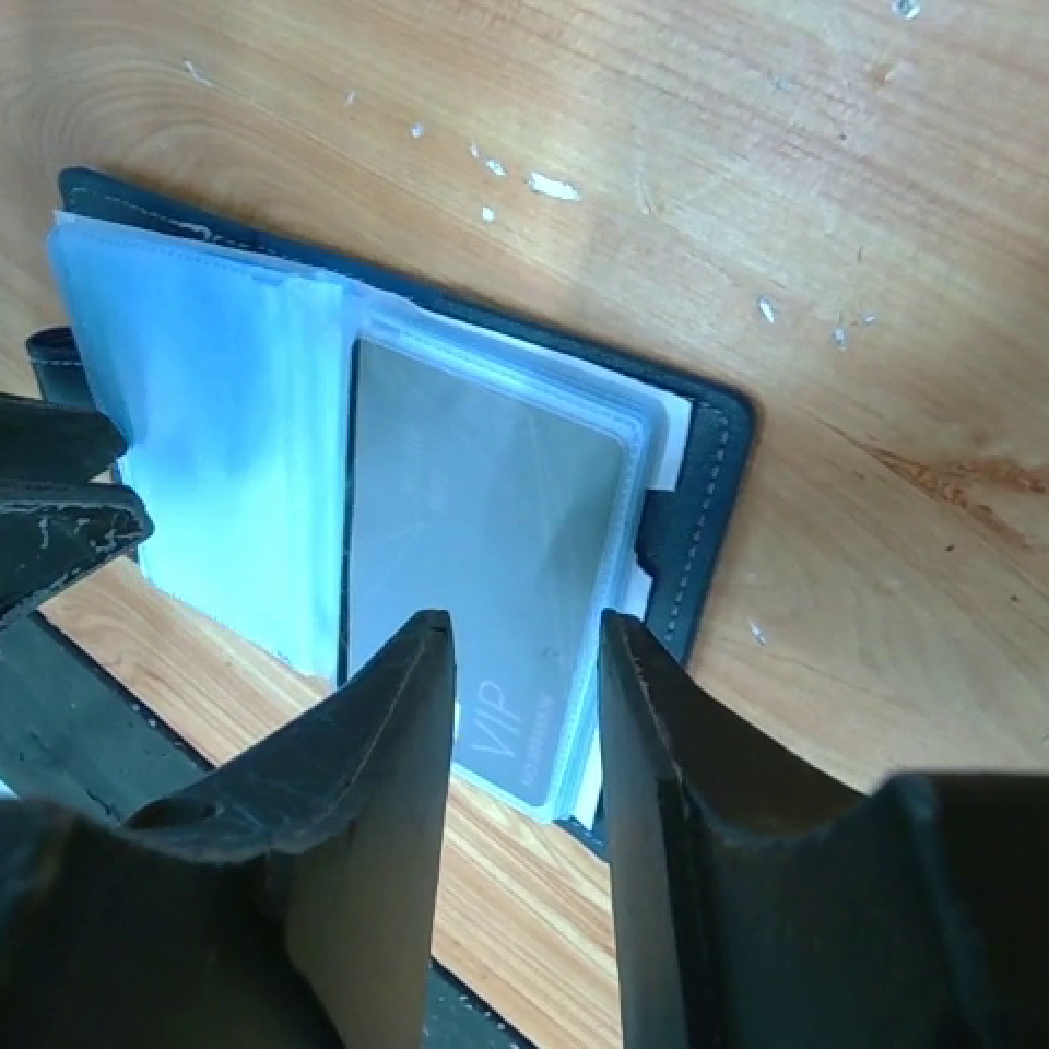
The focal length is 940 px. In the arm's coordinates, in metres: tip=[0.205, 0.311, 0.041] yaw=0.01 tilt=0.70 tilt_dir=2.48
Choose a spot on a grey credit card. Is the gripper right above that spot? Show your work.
Grey credit card: pixel (484, 475)
Spot straight below the gripper: (561, 572)
Error right in the picture ≈ -0.016 m
Error up in the picture ≈ 0.015 m
Picture right, in the arm's axes = (cos(yaw), sin(yaw)) = (cos(0.01), sin(0.01)) = (1.000, 0.010)
Picture up, in the arm's axes = (-sin(yaw), cos(yaw)) = (-0.010, 1.000)
Move = error right × picture right + error up × picture up = -0.016 × (1.000, 0.010) + 0.015 × (-0.010, 1.000) = (-0.016, 0.015) m
Goal = tip + move = (0.205, 0.311) + (-0.016, 0.015) = (0.189, 0.326) m
Distance to move = √((-0.016)² + 0.015²) = 0.022 m
Lined up (within 0.02 m)? 0.022 ≥ 0.02, so no
